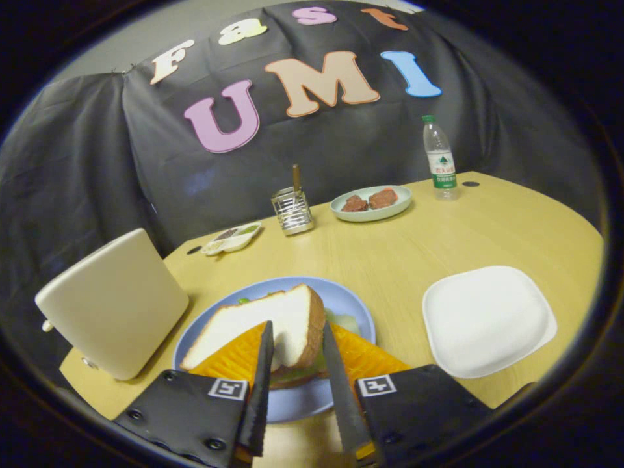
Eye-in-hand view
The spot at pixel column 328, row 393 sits 12.4 centimeters from the camera.
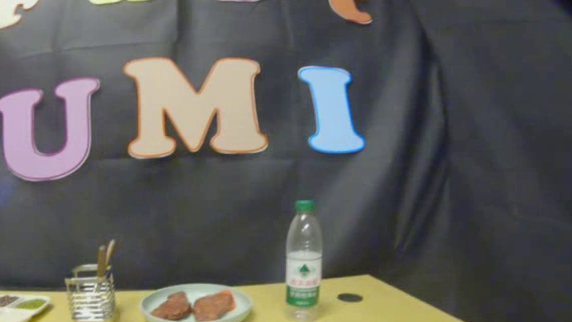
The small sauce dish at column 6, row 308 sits 41.6 centimeters from the camera.
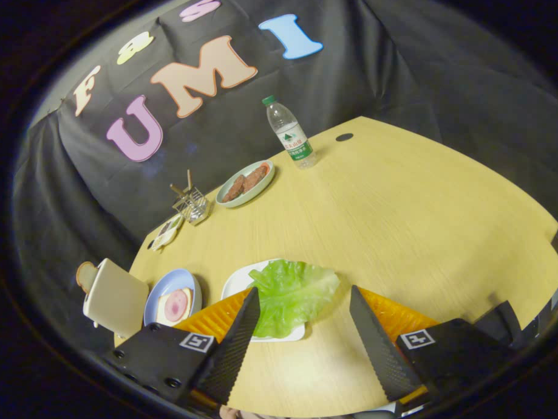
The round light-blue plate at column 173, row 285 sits 39.8 centimeters from the camera.
